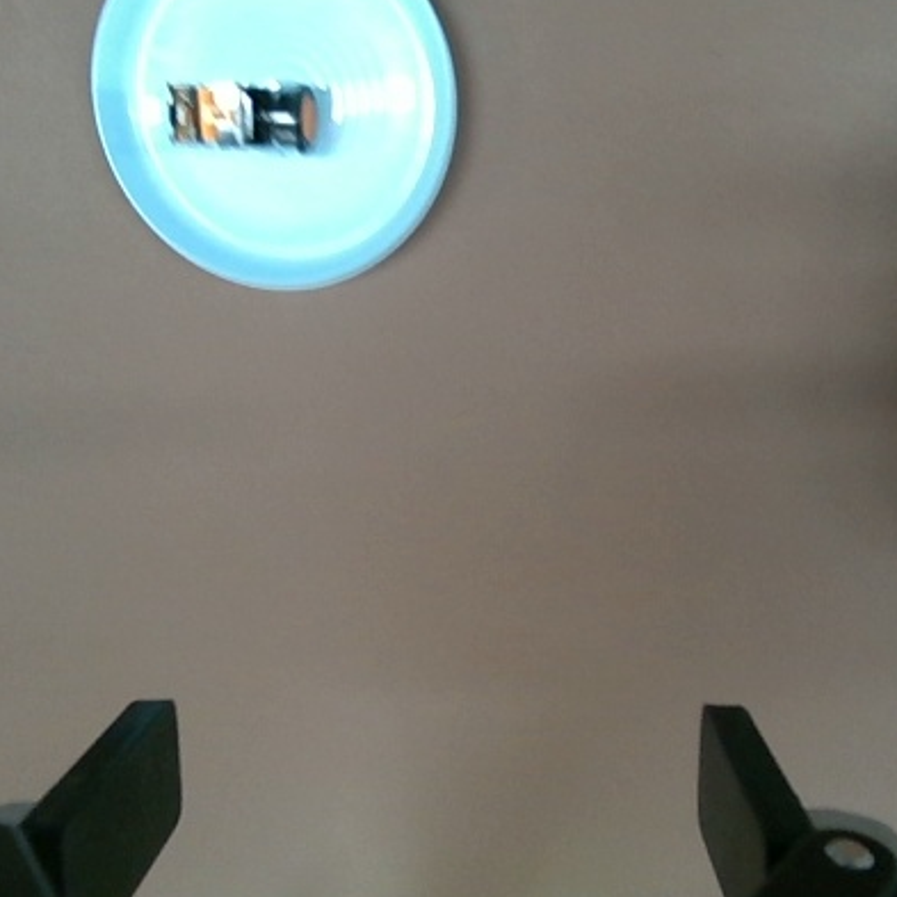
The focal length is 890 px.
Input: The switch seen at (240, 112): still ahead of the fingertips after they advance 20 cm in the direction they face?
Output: yes
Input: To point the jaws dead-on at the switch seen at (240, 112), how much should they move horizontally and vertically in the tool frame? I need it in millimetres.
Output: left by 113 mm / up by 186 mm
